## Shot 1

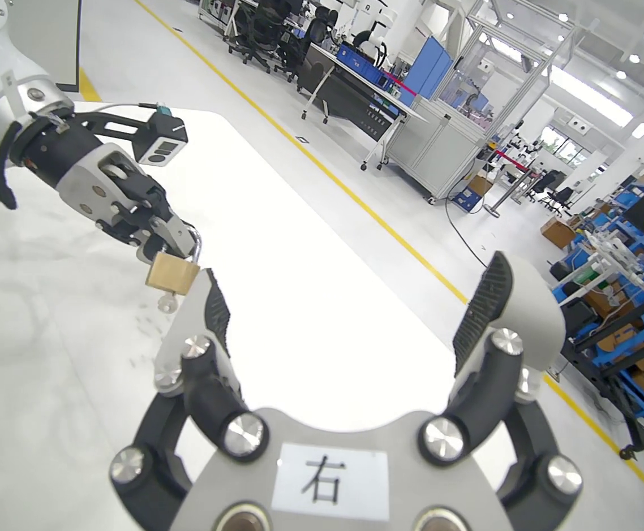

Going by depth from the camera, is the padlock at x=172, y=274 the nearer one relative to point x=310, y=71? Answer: Yep
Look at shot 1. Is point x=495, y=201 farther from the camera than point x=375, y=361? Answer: Yep
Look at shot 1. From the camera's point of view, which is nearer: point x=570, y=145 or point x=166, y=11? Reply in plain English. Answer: Point x=166, y=11 is the nearer one.
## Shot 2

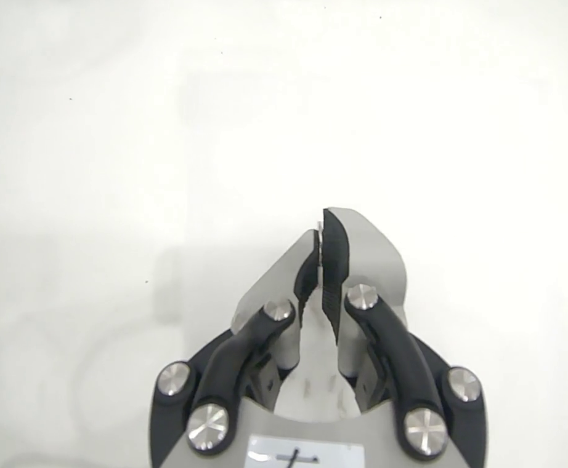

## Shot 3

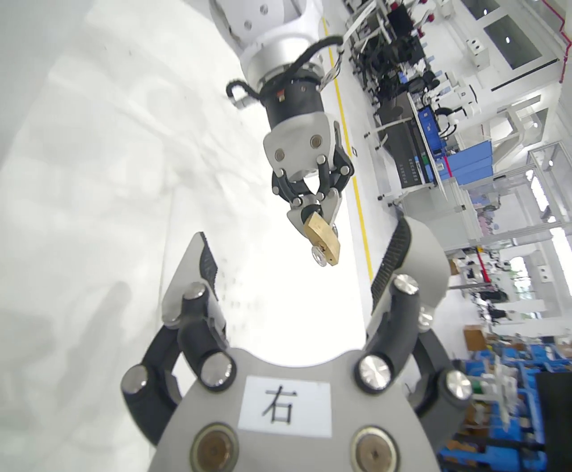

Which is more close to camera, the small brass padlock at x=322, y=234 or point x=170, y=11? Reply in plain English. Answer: The small brass padlock at x=322, y=234, by the look of it.
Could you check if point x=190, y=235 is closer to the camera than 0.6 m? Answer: Yep
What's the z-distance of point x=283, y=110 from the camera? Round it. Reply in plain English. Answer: Depth: 0.2 m.
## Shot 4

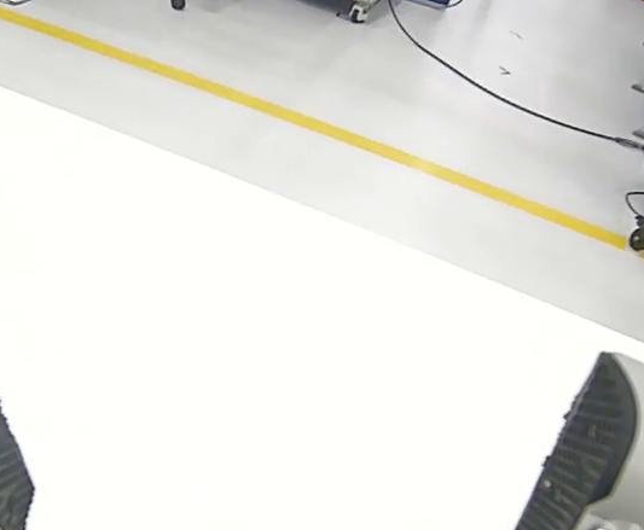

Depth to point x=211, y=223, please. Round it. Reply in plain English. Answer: About 0.4 m from the camera.
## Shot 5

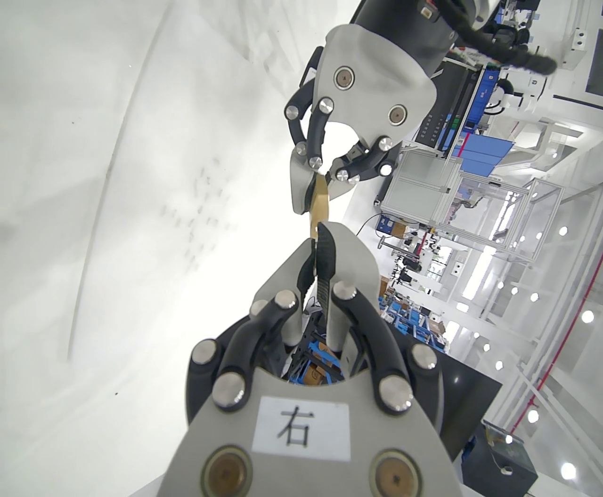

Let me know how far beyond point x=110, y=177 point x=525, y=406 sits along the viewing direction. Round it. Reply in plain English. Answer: Close to 3.5 m.
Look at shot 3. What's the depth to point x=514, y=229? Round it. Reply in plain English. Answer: It's about 2.6 m away.
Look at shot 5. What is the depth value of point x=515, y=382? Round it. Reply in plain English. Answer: Roughly 4.0 m.
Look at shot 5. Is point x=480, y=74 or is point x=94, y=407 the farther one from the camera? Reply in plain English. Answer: Point x=480, y=74 sits farther back.
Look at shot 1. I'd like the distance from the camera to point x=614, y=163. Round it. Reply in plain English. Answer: About 4.5 m.
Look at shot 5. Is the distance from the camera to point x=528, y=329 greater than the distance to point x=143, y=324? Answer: Yep
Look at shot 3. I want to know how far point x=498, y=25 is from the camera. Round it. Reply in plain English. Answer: Around 4.6 m.
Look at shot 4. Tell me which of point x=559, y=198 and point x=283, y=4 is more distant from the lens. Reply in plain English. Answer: Point x=283, y=4 is the more distant one.
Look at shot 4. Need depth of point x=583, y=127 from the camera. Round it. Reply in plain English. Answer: Around 2.9 m.
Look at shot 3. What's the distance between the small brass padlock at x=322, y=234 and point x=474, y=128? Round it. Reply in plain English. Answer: Close to 8.0 m.
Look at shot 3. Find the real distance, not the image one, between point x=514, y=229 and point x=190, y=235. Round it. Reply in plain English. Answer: That's roughly 3.8 m.
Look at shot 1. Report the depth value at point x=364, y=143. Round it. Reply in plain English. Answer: Close to 3.6 m.
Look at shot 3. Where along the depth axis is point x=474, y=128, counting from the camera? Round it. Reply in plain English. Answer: Somewhere near 5.7 m.
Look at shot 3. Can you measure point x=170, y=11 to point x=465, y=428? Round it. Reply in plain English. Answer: Somewhere around 3.7 m.
